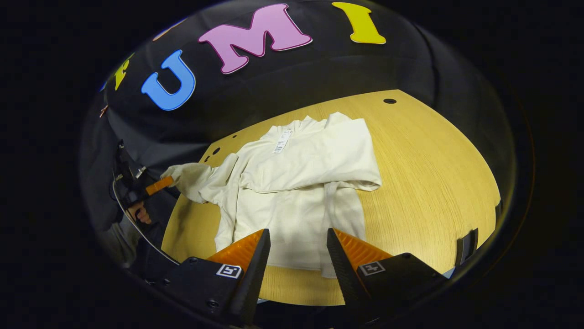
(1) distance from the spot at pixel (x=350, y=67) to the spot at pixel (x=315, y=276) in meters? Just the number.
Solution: 0.729
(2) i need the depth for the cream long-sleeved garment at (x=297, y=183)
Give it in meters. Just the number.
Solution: 0.311
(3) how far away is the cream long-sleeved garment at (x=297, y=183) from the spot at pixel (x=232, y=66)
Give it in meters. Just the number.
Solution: 0.527
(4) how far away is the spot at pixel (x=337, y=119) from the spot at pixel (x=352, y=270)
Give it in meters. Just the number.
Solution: 0.373
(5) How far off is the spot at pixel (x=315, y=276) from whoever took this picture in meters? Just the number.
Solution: 0.177
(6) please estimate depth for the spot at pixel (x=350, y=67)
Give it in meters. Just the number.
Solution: 0.419
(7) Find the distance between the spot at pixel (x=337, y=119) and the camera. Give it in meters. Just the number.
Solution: 0.355
